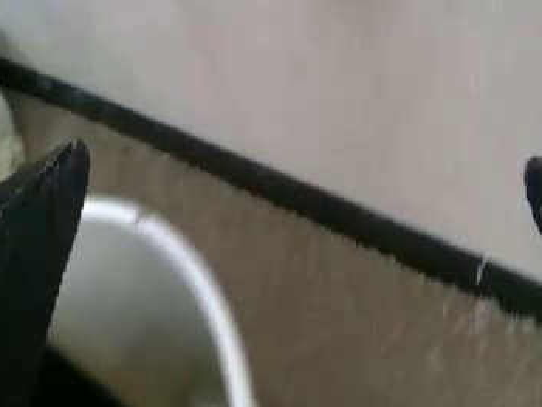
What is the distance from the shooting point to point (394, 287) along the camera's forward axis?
1.783 ft

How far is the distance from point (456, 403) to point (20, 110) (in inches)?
26.40

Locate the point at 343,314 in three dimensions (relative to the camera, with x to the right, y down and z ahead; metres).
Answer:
(0.074, 0.087, 0.546)

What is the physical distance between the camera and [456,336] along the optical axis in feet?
1.686

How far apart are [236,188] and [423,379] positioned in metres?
0.266

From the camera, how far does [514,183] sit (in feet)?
1.295

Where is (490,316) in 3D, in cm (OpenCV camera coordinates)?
(21.2, 8.1, 51.1)

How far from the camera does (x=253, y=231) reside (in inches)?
23.73

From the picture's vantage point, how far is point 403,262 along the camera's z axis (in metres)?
0.544

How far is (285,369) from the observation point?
21.35 inches

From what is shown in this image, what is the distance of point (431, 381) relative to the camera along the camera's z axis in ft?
1.658

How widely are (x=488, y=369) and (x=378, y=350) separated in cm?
10.1

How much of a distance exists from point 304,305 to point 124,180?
0.921 ft

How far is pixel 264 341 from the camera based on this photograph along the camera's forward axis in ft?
1.827

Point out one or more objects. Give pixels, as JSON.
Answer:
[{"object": "bin", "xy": [175, 313]}]
